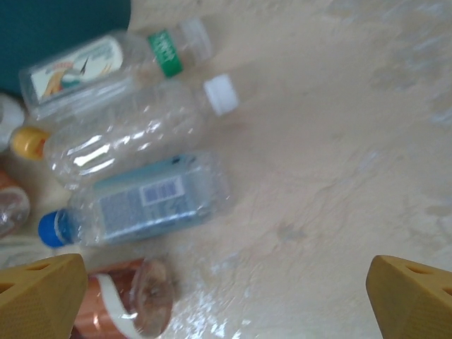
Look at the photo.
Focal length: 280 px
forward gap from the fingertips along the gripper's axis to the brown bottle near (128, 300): 2.3 inches
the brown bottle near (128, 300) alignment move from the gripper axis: 2.6 inches to the left and 3.6 inches down
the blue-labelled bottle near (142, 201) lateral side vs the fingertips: left
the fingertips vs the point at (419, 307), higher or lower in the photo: higher
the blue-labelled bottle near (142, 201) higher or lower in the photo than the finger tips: higher
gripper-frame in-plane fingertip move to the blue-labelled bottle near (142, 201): 2.5 inches to the left and 1.7 inches down
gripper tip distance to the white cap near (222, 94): 6.2 inches
